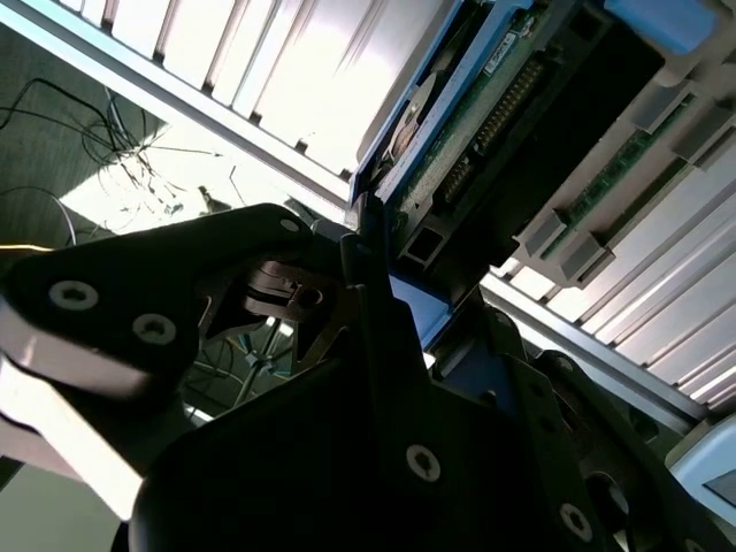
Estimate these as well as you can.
Of the pair pixel (245, 154) and pixel (53, 263), the one farther out is pixel (245, 154).
Between pixel (52, 293) and pixel (251, 43), the one that comes first in depth is pixel (52, 293).
The segment joining pixel (729, 396) and pixel (52, 293) has a length of 53 centimetres.
Weighing pixel (476, 337) against pixel (67, 231) for camera distance, the nearer is pixel (476, 337).
The estimated depth of pixel (729, 396) from the camera is 42 centimetres.
As the crow flies, pixel (251, 43) to pixel (53, 263) is 30 centimetres.
